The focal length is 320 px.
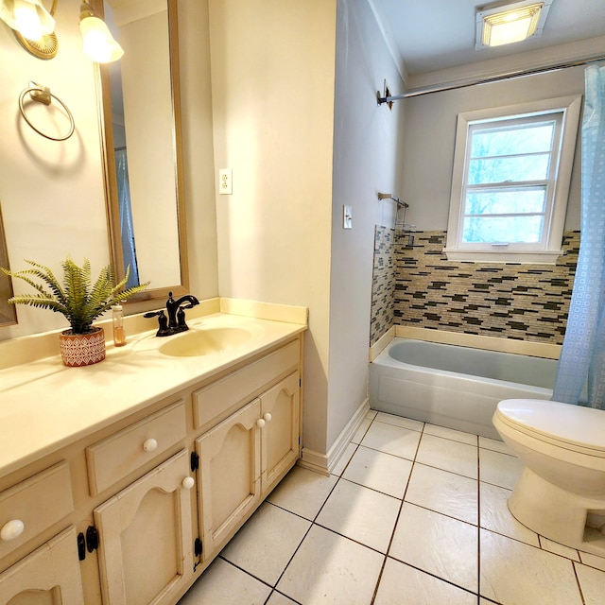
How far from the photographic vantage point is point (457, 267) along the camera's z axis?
251 cm

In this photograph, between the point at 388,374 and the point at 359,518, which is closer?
the point at 359,518

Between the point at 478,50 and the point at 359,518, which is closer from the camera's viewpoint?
the point at 359,518

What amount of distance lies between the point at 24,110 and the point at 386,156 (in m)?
1.88

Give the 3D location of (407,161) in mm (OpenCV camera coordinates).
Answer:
(872, -1169, 2605)

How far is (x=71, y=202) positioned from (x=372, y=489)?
5.65 feet

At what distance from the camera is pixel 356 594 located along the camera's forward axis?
1.05m

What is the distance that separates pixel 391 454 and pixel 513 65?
2.73m

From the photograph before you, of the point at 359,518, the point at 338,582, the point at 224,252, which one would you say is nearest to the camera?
the point at 338,582

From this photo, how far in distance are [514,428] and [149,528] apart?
1.34 meters

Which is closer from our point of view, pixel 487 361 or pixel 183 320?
pixel 183 320

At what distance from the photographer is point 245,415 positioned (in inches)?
45.1

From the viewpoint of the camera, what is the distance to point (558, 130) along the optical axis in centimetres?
220

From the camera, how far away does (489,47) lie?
2100 millimetres

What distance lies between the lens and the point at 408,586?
42.1 inches

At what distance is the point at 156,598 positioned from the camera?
2.88 feet

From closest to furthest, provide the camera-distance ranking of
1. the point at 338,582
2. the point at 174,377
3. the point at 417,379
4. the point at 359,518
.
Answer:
the point at 174,377 → the point at 338,582 → the point at 359,518 → the point at 417,379

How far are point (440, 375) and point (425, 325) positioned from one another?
0.77m

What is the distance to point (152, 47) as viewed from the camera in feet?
4.30

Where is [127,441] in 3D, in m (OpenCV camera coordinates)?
(-0.41, 0.33, 0.75)

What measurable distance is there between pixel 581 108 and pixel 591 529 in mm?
2456

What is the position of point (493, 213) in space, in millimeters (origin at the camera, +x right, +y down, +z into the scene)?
(1471, -687, 2422)

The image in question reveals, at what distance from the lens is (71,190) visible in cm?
108
